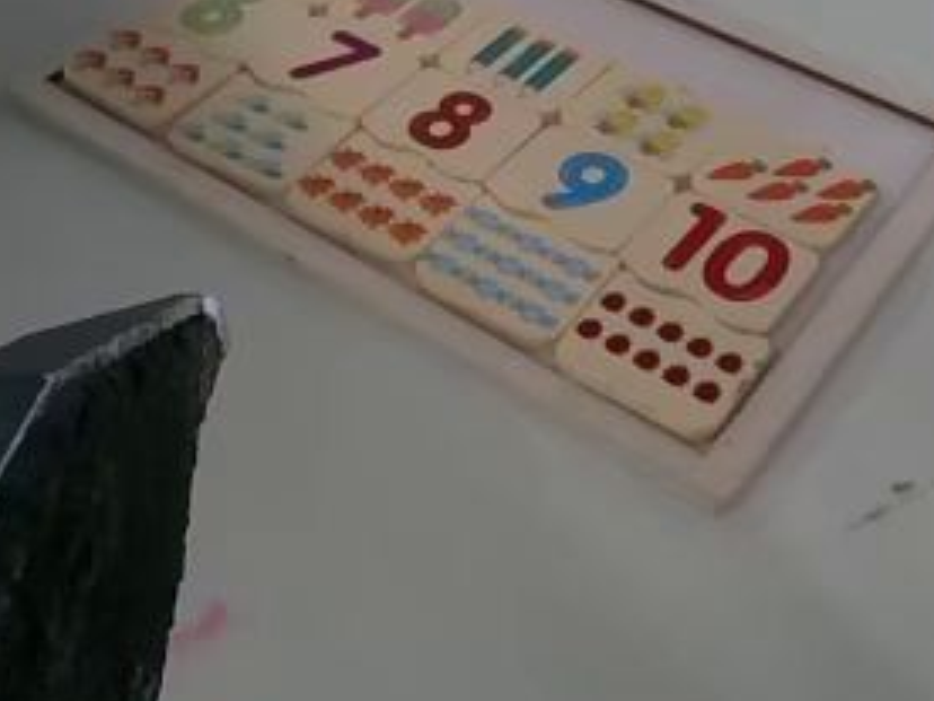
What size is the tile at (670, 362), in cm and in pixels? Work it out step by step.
Real span ≈ 3.6 cm
Endpoints: (580, 317), (744, 399)
Apparent span = √((744 − 580)² + (399 − 317)²) = 183 px
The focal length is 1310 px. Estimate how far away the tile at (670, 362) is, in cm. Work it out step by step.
Depth = focal length × real span / apparent span = 1310 × 3.6 / 183 = 25.8 cm
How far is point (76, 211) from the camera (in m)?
0.283
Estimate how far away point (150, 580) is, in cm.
8.7
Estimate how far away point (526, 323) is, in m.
0.258
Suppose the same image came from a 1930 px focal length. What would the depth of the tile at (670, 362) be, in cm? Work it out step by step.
Depth = focal length × real span / apparent span = 1930 × 3.6 / 183 = 38.0 cm
